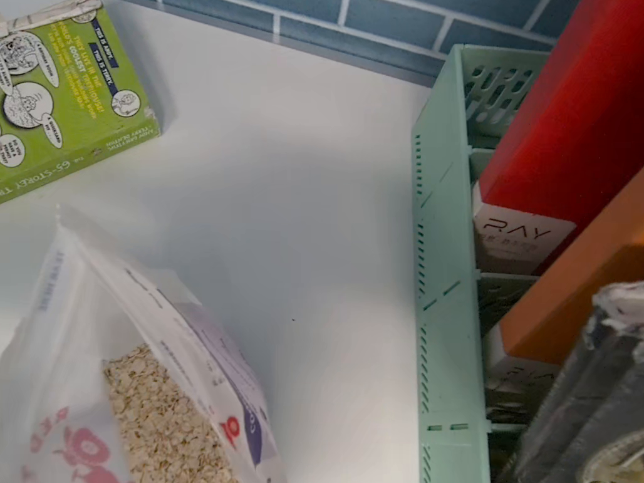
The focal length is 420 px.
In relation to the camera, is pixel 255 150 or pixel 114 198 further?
pixel 255 150

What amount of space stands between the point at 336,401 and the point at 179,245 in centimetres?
16.7

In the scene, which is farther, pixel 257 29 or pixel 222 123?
pixel 257 29

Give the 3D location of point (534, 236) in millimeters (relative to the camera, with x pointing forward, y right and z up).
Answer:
(277, 128, 1)

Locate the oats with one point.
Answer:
[184, 473]

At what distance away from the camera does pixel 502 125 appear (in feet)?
1.230

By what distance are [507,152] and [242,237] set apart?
19.4 centimetres

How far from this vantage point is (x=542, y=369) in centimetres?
24.5

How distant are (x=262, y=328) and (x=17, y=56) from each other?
281mm

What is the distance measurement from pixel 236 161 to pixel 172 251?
0.310ft

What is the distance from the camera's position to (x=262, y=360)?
1.007ft

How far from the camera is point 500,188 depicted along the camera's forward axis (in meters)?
0.259

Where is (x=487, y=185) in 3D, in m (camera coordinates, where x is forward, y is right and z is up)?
(0.269, 0.096, 0.029)

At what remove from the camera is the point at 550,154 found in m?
0.232

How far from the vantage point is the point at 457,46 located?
340 mm

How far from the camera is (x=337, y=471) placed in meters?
0.286

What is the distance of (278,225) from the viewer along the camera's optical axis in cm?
35.3

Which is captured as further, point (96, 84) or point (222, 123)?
point (222, 123)
